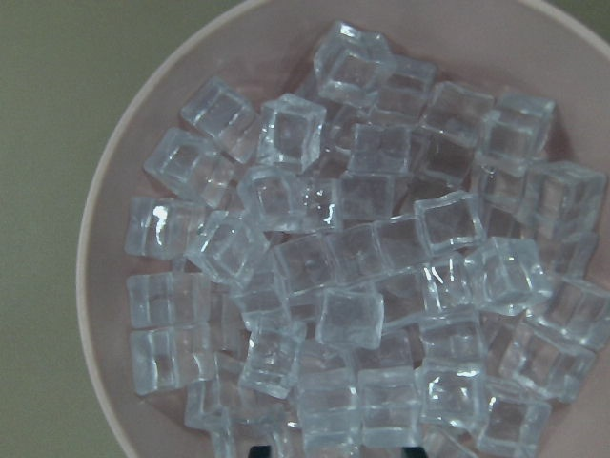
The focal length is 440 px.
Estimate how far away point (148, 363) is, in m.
0.164
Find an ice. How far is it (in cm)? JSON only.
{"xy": [291, 119], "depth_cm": 17.4}
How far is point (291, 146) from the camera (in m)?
0.177
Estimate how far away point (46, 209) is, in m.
0.249
